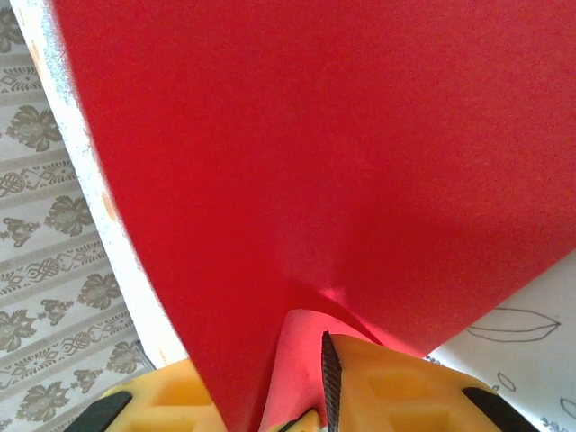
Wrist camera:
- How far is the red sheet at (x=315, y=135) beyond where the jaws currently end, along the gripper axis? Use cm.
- 0.9 cm
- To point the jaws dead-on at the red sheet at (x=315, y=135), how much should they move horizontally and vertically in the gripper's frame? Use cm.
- 0.4 cm to the right, 5.5 cm up
